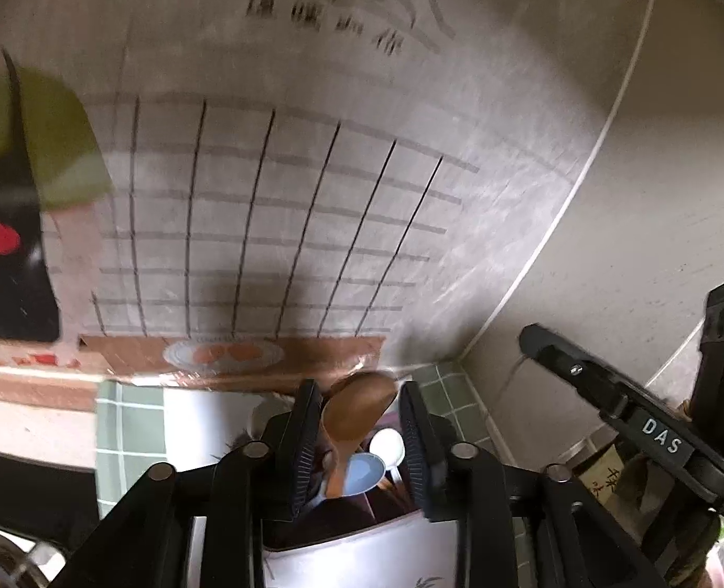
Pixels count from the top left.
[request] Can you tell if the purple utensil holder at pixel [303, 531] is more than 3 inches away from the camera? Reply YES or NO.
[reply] YES.
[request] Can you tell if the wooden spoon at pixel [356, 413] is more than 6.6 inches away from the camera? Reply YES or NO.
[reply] NO.
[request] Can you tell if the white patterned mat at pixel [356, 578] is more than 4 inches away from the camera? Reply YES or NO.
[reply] YES.
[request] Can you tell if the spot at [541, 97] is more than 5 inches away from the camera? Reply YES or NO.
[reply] YES.
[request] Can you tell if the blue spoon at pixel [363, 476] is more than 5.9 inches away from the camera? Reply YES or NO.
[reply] YES.
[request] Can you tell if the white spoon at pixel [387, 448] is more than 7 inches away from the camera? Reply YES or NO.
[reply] YES.
